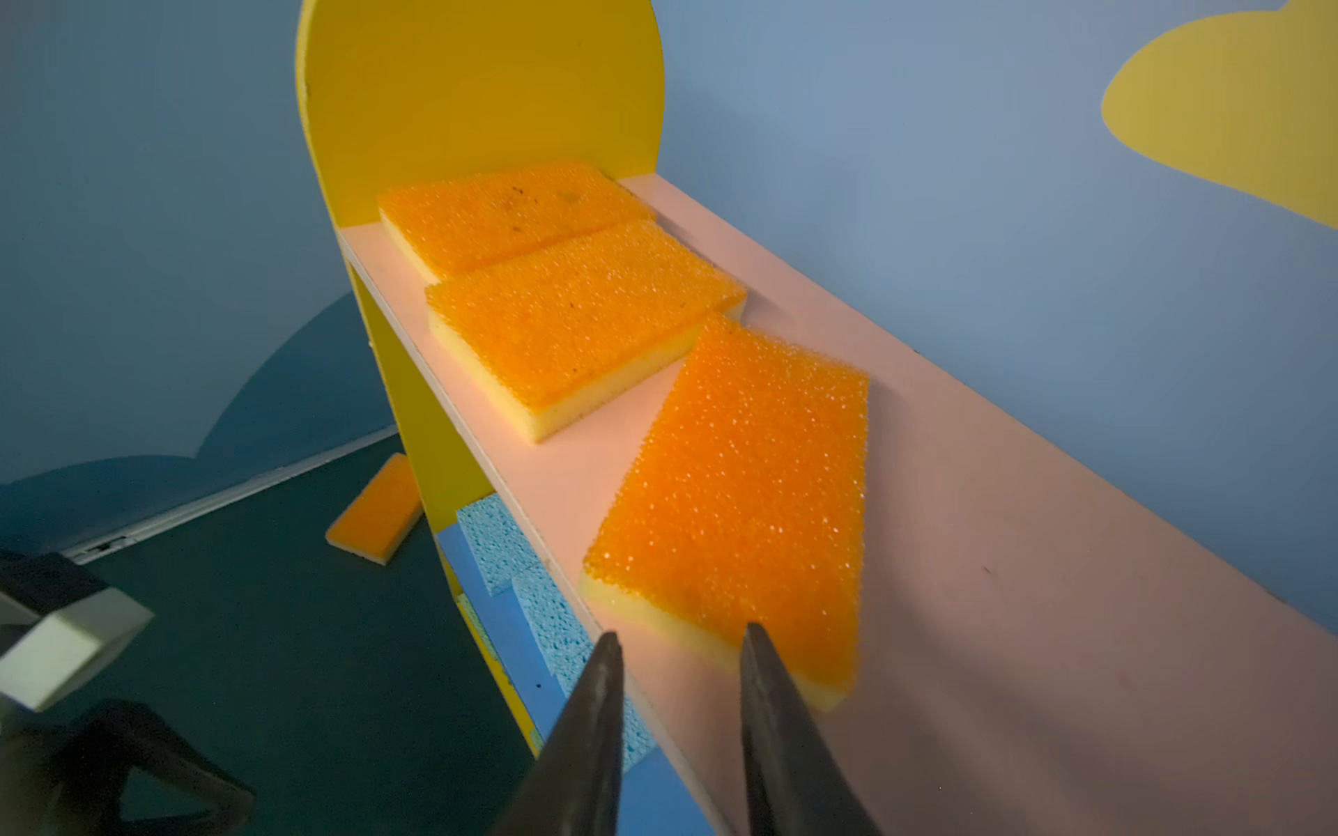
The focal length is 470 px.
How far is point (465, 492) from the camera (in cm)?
39.5
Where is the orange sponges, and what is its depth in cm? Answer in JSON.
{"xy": [747, 499], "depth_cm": 13.7}
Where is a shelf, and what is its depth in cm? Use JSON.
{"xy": [1013, 551], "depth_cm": 16.5}
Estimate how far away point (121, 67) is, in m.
0.36
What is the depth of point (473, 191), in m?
0.23
